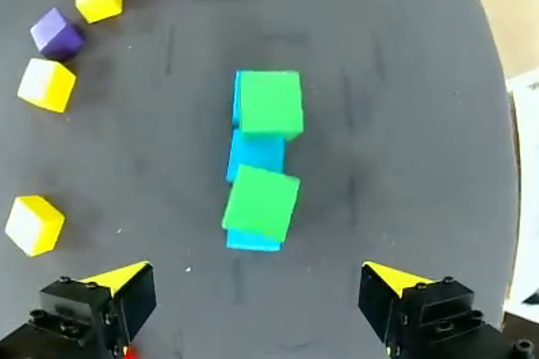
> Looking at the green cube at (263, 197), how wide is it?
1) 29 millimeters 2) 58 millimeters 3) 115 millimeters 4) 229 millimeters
1
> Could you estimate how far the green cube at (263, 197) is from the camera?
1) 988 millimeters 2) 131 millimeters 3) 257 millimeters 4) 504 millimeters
2
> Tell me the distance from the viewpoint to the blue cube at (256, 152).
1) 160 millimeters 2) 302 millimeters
1
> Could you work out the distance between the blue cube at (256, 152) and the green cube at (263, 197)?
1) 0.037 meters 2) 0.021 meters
1
